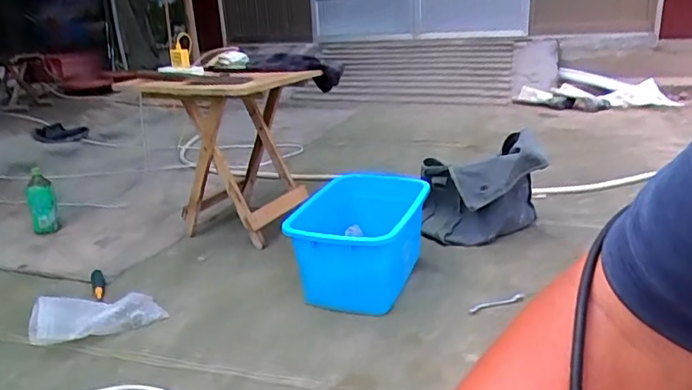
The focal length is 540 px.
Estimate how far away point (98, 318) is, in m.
1.174
